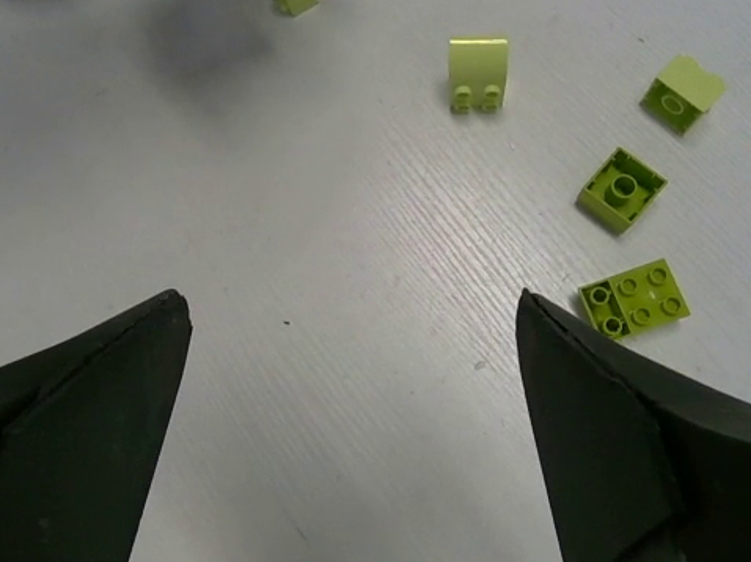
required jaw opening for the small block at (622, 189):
3.2 cm
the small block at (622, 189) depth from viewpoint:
33.8 cm
